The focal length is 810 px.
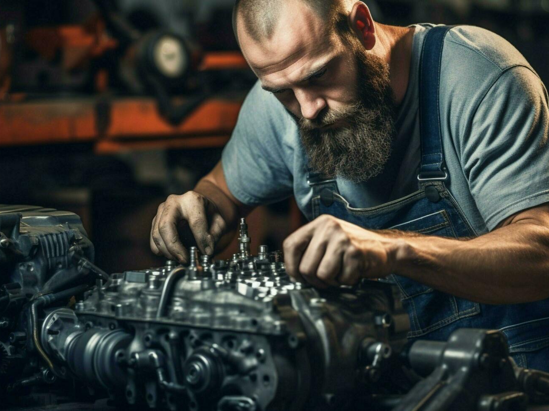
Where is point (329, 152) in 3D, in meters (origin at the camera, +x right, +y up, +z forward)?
(0.11, 0.11, 1.67)

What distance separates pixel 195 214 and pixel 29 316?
18.5 inches

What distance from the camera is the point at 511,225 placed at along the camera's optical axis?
1400 mm

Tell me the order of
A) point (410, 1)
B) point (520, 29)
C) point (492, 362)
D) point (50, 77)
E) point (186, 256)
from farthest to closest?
point (520, 29)
point (410, 1)
point (50, 77)
point (186, 256)
point (492, 362)

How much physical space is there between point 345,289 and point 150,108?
2033mm

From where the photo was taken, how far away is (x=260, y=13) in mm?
1537

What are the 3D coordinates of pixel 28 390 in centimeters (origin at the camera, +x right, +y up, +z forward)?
(-44, -33, 147)

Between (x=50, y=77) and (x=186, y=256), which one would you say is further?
(x=50, y=77)

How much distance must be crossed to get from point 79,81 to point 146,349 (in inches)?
80.7

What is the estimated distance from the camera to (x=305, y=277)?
3.87ft

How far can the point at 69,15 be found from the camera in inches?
134

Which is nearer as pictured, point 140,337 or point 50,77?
point 140,337

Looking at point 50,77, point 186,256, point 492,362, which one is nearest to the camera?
point 492,362

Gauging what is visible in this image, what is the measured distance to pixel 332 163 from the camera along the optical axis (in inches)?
66.7

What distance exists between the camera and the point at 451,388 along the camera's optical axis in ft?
3.48

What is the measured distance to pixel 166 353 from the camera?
1178 millimetres

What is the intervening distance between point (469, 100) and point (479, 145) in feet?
0.32

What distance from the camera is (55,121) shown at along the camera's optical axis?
275 centimetres

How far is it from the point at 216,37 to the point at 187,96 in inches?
26.3

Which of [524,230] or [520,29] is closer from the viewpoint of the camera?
[524,230]

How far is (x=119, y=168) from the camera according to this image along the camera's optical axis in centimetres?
306

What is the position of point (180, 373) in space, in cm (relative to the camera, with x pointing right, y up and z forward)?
(-14, -24, 116)

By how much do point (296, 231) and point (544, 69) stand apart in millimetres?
1769
